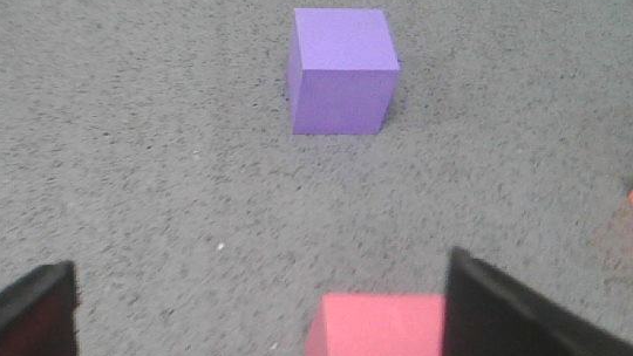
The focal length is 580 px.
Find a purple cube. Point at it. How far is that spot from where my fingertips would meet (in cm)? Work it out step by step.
Where the fingertips would meet: at (256, 331), depth ≈ 11.6 cm
Purple cube: at (342, 68), depth ≈ 34.8 cm
Forward = object depth − fingertip depth = 34.8 − 11.6 = 23.2 cm
Right of the fingertips ≈ 5.1 cm
Down from the fingertips ≈ -9.3 cm
Total distance = √(forward² + right² + down²) = √(23.2² + 5.1² + (-9.3)²) = 25.5 cm
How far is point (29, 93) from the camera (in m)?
0.407
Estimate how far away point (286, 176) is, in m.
0.373
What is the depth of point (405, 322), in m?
0.251
